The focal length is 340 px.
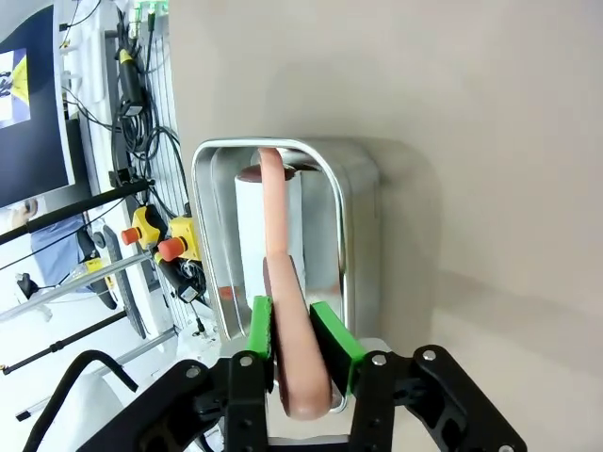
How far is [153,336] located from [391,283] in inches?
40.71

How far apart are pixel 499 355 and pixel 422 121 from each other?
147 millimetres

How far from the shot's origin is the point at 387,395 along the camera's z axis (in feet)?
0.298

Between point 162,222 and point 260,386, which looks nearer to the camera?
point 260,386

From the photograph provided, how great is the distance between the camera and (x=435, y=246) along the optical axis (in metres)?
0.187

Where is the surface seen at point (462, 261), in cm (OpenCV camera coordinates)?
(9.0, 1.7, 17.8)

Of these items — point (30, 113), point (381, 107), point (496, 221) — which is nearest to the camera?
point (496, 221)

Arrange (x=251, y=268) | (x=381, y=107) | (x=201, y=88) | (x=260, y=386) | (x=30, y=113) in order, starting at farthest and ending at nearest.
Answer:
(x=30, y=113) → (x=201, y=88) → (x=251, y=268) → (x=381, y=107) → (x=260, y=386)

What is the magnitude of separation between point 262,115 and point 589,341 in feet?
0.865

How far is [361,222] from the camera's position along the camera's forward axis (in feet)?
0.576

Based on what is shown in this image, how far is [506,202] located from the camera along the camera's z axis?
0.495 feet

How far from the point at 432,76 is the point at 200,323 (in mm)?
677

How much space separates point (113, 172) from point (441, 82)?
860 mm

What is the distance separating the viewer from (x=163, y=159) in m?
0.673

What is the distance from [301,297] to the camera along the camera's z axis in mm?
152

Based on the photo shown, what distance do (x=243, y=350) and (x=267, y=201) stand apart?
3.67 inches

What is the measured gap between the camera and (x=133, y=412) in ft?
0.265

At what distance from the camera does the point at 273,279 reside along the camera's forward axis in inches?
6.43

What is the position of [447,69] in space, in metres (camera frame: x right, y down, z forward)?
(0.073, -0.082, 0.148)

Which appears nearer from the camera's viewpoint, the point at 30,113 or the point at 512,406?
the point at 512,406

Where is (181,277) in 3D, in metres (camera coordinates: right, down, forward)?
(-0.259, 0.098, 0.701)

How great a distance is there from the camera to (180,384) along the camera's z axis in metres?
0.096

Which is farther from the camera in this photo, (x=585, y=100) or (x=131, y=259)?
(x=131, y=259)
